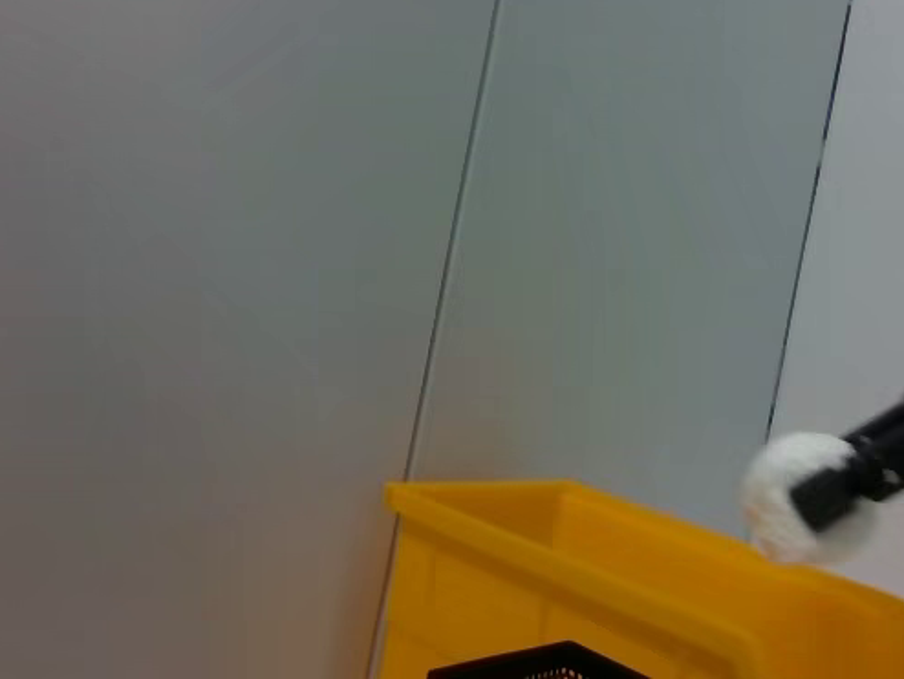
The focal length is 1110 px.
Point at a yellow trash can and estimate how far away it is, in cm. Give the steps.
Position in the image: (505, 568)
Opposite edges: (392, 580), (848, 580)
Apparent span = 848 - 392 = 456 px
True span ≈ 20.1 cm
Depth = focal length * true span / apparent span = 1110 * 20.1 / 456 = 48.9 cm
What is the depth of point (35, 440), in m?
0.394
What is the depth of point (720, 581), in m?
0.527
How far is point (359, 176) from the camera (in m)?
0.492
